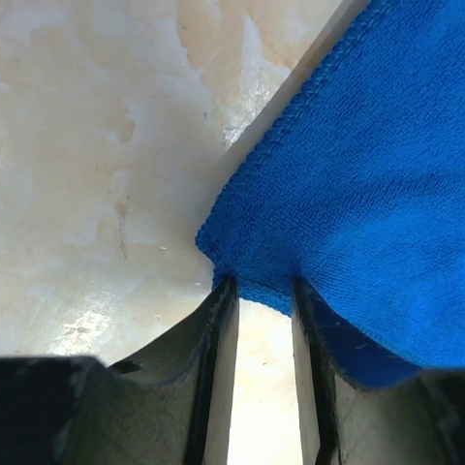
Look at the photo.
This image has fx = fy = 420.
depth at the blue cloth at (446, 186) - 16 cm
lateral correction for the blue cloth - 7 cm to the right
